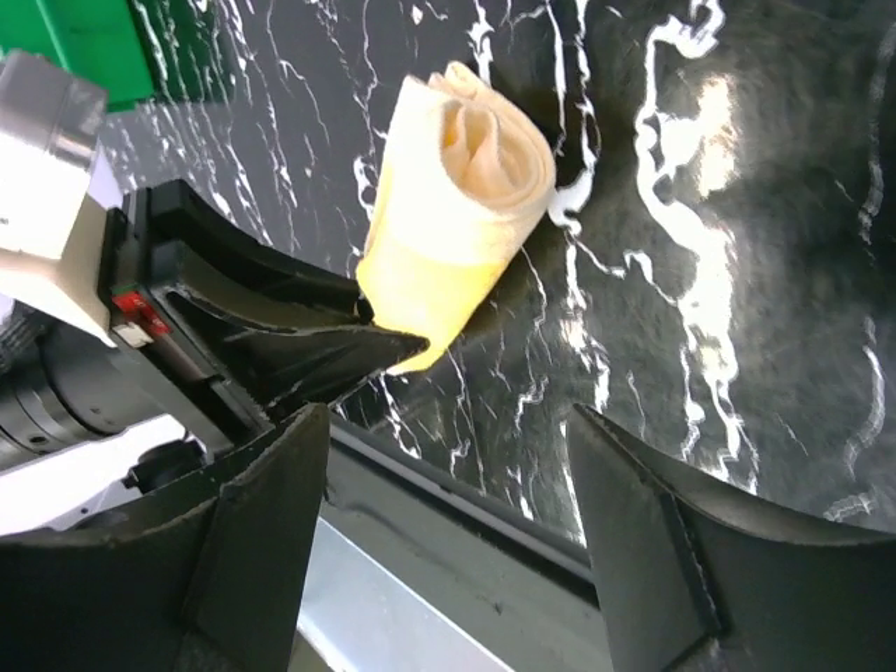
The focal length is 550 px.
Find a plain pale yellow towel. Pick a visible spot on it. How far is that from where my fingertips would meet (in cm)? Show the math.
Where the fingertips would meet: pixel (447, 413), depth ~ 14.9 cm
Plain pale yellow towel: pixel (468, 171), depth ~ 18.7 cm
Ahead = object depth - fingertip depth = 18.7 - 14.9 = 3.8 cm
Right of the fingertips ~ 0.7 cm
Down from the fingertips ~ -7.7 cm
Distance = sqrt(ahead**2 + right**2 + down**2) = sqrt(3.8**2 + 0.7**2 + (-7.7)**2) = 8.6 cm
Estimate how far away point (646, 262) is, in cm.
19.5
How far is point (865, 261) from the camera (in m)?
0.147
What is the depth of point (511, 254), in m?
0.208
